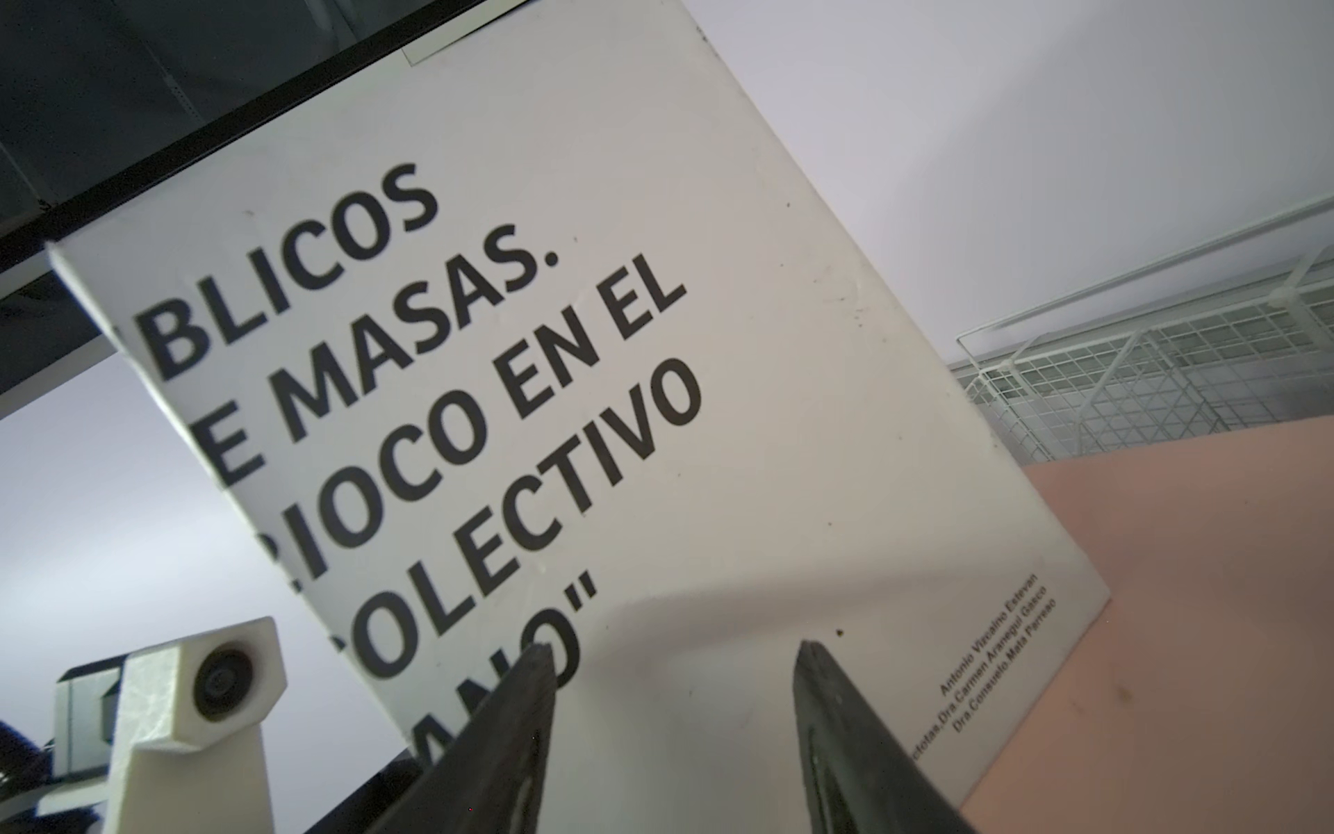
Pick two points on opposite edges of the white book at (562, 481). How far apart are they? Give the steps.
Physical size ≈ 15.9 cm
Edges: (333, 650), (865, 260)
Size in the image = √((865 − 333)² + (650 − 260)²) = 660 px
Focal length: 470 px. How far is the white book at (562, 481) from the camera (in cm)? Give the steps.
Depth = focal length × physical size / size in the image = 470 × 15.9 / 660 = 11.3 cm
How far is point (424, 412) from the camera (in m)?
0.111
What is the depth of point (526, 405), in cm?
11.5
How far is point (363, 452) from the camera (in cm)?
10.6
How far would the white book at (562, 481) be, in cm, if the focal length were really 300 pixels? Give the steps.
Depth = focal length × physical size / size in the image = 300 × 15.9 / 660 = 7.2 cm
